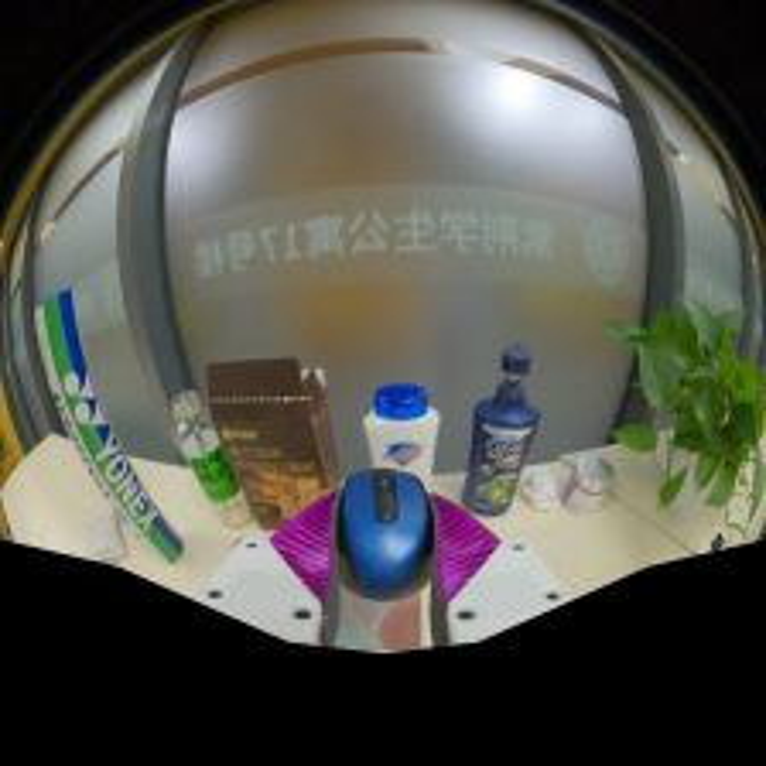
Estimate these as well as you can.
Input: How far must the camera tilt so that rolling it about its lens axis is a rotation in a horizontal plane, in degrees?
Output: 64
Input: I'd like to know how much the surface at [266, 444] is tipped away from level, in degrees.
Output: 90
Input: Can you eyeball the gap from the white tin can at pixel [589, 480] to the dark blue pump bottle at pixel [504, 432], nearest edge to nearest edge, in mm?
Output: 92
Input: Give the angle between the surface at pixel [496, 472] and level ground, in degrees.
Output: 90
